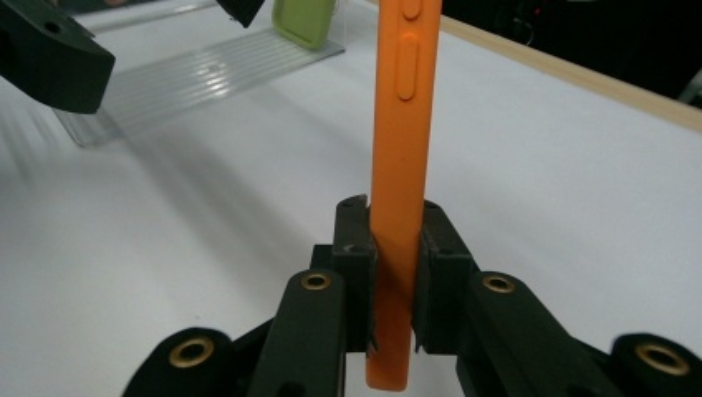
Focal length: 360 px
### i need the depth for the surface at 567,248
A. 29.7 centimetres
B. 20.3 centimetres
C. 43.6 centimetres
B

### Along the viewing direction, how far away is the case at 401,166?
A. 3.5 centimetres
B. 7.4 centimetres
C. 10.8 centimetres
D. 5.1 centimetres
B

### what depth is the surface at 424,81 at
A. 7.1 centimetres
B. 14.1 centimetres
A

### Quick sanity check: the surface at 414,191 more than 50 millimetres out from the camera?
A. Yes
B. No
A

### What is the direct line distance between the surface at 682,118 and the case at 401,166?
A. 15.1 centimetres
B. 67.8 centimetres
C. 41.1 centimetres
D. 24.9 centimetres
C

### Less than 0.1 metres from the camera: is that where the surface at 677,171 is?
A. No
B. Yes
A

